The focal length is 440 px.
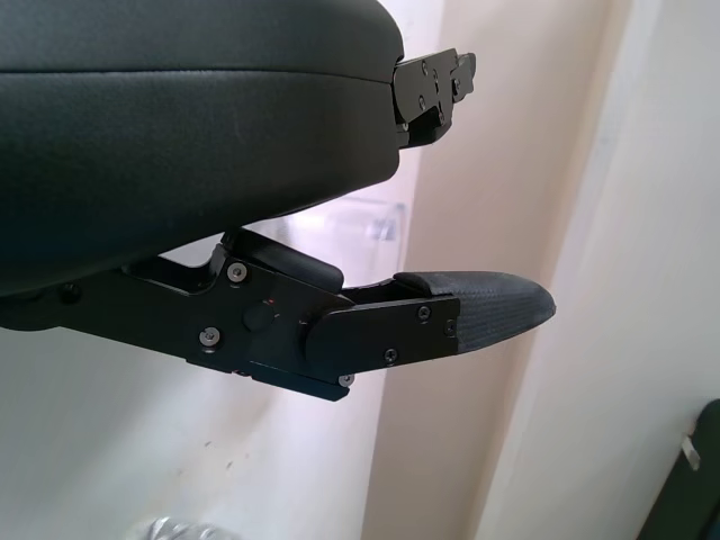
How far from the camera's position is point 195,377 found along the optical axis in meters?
0.198

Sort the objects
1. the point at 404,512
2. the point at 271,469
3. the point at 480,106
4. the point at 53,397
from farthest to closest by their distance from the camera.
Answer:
the point at 404,512 → the point at 480,106 → the point at 271,469 → the point at 53,397

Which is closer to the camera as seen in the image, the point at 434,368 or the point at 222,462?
the point at 222,462

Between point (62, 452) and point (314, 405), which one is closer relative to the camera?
point (62, 452)

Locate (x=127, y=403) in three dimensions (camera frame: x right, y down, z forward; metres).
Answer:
(-0.085, 0.050, 0.161)

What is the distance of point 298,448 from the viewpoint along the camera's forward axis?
1.128ft

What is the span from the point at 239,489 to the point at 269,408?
4.9 centimetres

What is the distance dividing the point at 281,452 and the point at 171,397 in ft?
0.492

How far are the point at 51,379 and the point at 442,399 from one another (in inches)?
27.37

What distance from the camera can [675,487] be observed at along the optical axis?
0.645 m

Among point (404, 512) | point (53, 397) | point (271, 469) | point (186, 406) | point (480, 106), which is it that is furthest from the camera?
point (404, 512)

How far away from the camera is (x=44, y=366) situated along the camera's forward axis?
0.420 ft

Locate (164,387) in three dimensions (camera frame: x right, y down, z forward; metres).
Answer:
(-0.079, 0.049, 0.179)

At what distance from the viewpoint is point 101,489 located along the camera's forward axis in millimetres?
157

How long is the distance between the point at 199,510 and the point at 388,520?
0.780 m

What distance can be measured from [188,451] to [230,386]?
3.7 centimetres

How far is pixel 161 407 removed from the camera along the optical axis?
18.0 cm

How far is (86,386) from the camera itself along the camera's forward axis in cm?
14.3

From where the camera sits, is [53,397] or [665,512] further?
[665,512]

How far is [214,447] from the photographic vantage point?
0.736 feet

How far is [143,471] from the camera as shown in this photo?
0.177 meters

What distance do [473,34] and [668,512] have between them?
72.8cm

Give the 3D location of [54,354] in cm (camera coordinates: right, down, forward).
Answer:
(-9.1, 2.6, 13.1)
